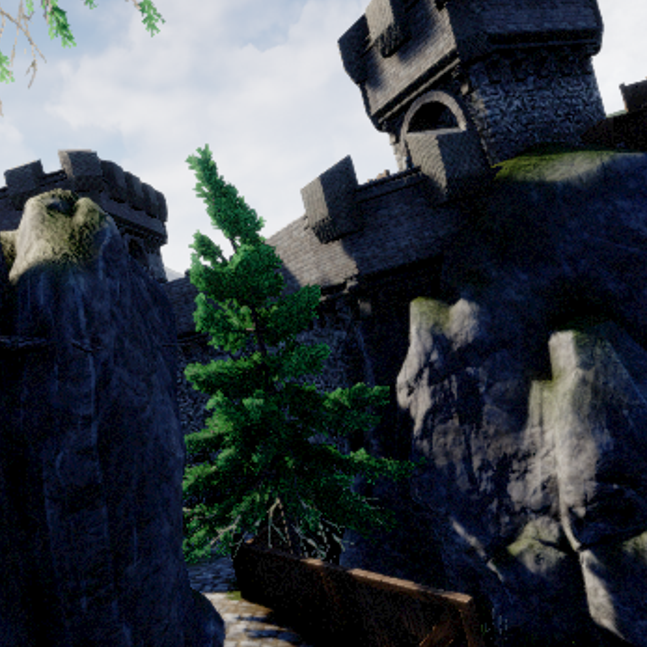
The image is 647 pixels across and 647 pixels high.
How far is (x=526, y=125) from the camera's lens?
18900 mm

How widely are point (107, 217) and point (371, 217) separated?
47.4 feet

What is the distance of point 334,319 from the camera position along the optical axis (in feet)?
66.9

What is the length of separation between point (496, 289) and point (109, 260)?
13.0 meters

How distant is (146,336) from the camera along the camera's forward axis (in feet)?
12.3

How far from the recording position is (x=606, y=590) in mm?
11915

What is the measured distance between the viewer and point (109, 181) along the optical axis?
93.4 ft

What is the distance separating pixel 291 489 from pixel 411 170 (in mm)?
9635

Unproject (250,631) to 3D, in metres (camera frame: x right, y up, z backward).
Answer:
(-1.46, -5.96, -11.58)

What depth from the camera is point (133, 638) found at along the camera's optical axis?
10.1 ft

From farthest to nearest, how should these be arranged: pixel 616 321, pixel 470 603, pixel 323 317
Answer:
pixel 323 317 > pixel 616 321 > pixel 470 603

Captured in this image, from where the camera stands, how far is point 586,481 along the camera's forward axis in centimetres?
1255

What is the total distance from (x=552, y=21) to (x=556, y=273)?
361 inches

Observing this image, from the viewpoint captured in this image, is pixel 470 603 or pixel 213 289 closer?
pixel 470 603

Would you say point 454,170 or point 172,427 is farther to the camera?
point 454,170

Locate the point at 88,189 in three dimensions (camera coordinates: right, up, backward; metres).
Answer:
(-10.81, 6.16, -26.26)

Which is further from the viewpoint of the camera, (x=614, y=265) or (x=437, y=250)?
(x=437, y=250)

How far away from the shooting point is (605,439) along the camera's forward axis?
1263cm

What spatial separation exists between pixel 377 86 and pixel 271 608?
1746cm

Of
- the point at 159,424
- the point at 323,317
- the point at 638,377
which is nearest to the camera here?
the point at 159,424

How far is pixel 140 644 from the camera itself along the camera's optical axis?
3.12 metres

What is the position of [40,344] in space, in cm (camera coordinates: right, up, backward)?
(-147, -10, -296)

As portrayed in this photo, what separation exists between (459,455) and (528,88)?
38.8 ft
